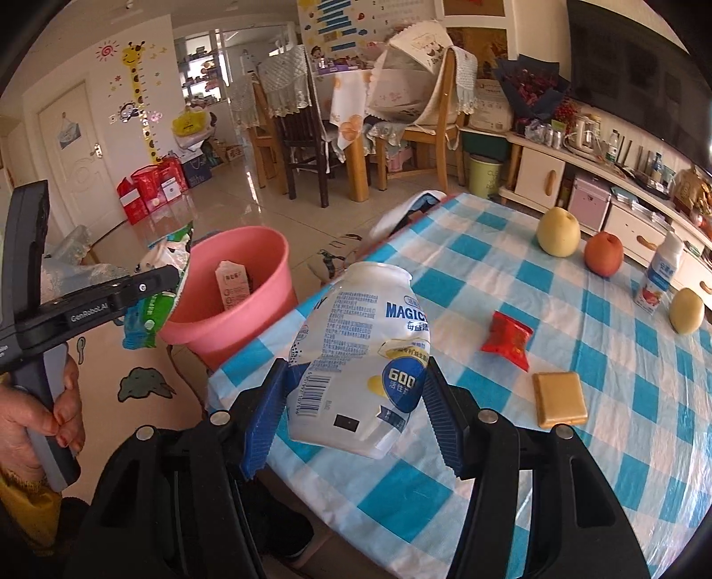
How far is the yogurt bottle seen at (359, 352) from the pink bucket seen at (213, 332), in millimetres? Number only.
233
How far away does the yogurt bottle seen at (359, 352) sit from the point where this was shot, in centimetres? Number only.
11.1
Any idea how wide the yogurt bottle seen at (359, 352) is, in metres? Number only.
0.059
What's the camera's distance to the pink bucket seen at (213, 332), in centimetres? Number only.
27.6
